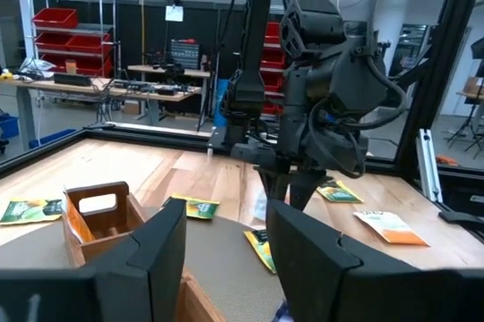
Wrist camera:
I want to add a text label beside the orange-and-white packet at x=384, y=222 on its side facing the gripper. Should it go to the right or left of the orange-and-white packet at x=384, y=222?
Answer:
Left.
Which side edge of the image, right or left, would the wooden tray at x=112, y=223 reach if pushed sideways along the longest route out?
Answer:
Right.
